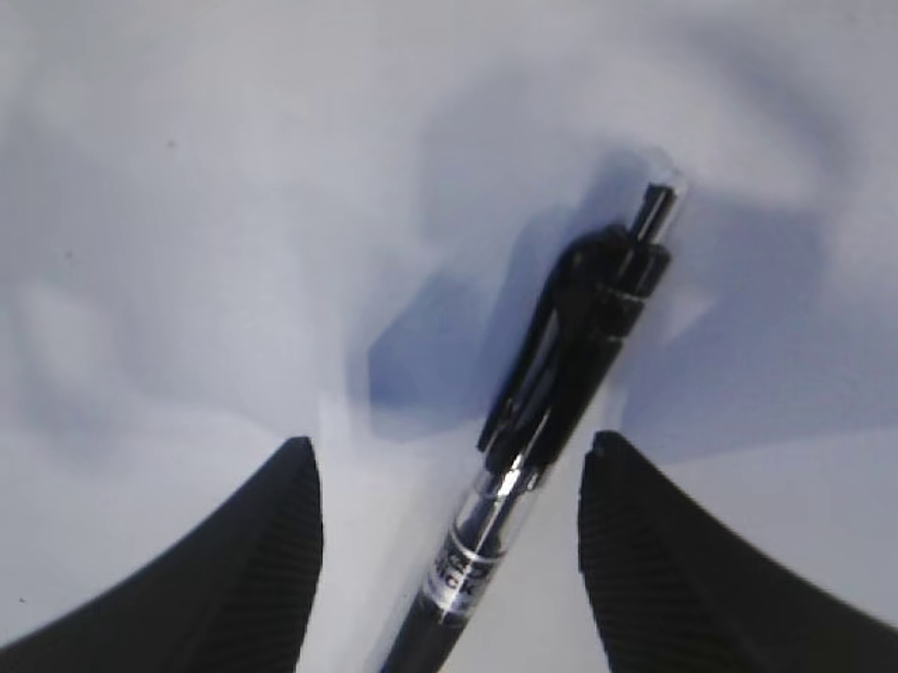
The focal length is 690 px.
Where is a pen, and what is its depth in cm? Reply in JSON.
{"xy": [604, 279], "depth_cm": 10.9}
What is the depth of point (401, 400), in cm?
13.3
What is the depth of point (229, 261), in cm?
12.7
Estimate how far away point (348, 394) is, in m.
0.13
